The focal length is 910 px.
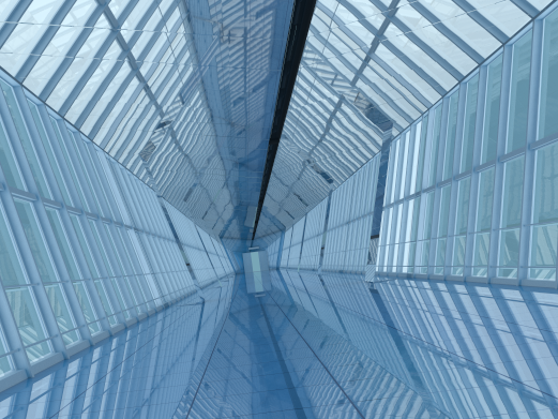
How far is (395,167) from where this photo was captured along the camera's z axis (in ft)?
88.5

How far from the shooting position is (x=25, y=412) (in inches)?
288

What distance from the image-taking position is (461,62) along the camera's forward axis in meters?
19.2

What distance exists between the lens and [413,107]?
24823mm

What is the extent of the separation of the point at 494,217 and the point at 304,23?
822 cm

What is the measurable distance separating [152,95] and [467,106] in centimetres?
2263

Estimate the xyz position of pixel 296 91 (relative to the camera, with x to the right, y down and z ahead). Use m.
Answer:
(0.31, -2.01, 15.74)

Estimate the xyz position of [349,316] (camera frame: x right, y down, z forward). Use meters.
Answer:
(0.96, 1.41, 13.67)

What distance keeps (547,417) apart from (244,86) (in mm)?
10848

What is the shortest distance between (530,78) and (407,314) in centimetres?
595

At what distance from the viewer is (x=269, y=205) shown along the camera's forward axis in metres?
48.5

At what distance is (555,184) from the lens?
99.8 feet

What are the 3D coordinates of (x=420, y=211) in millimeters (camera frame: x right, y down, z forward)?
(3887, -46, 26435)

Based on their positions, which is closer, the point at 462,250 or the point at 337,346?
the point at 337,346

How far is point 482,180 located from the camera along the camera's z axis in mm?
33482

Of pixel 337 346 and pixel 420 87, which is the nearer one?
pixel 337 346

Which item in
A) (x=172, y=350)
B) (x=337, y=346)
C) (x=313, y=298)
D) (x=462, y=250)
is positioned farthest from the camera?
(x=462, y=250)

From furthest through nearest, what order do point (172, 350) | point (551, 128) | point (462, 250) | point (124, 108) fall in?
point (462, 250)
point (551, 128)
point (124, 108)
point (172, 350)

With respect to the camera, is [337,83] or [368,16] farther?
[337,83]

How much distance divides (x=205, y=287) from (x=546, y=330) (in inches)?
1474

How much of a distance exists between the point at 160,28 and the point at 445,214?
88.5ft

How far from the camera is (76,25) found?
37.9ft

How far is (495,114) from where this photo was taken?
1345 inches
